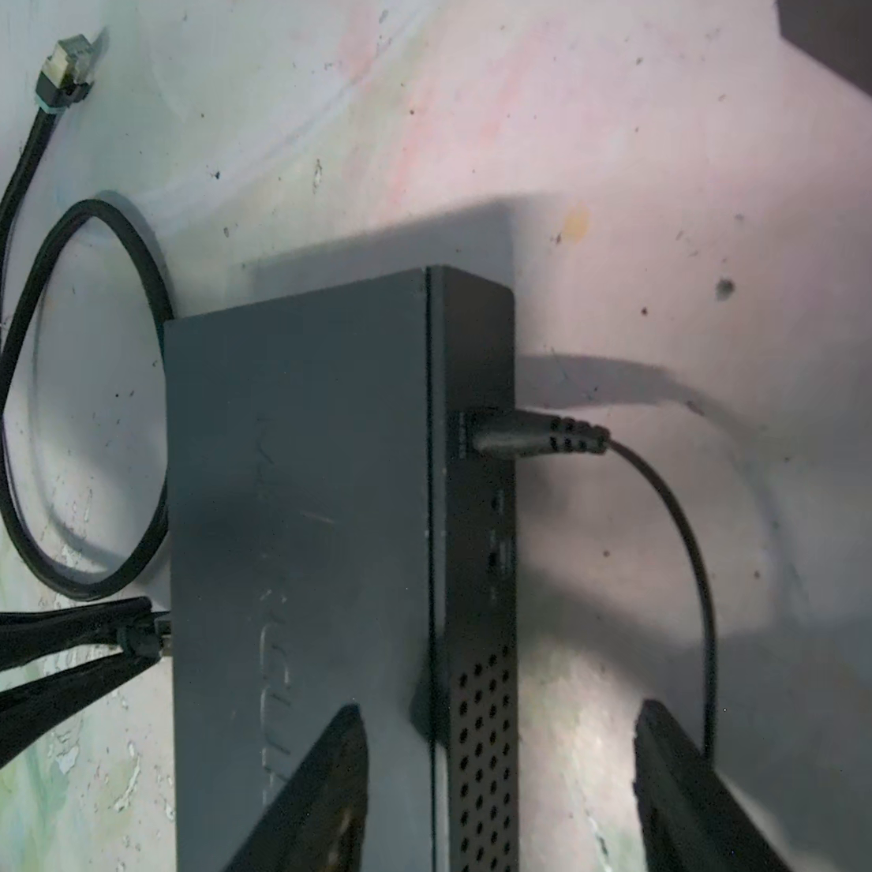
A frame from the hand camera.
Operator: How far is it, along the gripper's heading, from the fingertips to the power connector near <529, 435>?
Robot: around 24 mm
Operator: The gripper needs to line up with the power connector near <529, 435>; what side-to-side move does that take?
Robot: right by 8 mm
